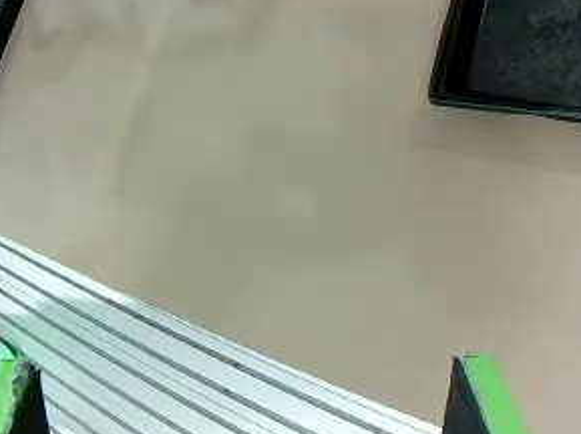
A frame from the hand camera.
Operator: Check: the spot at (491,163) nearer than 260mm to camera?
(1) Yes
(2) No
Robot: 2
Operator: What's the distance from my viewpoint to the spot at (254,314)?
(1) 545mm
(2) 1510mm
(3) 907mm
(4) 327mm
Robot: 1
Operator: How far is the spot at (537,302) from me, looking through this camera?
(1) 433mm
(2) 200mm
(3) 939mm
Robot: 1
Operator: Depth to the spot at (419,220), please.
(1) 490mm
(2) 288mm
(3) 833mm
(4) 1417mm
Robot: 1
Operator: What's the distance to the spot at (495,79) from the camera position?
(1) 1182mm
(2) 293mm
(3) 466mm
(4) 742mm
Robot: 3
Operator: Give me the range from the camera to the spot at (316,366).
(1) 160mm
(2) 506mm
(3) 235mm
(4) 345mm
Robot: 2
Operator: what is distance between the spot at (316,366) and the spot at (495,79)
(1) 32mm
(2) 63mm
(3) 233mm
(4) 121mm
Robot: 3
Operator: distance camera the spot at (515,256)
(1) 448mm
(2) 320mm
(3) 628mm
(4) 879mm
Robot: 1
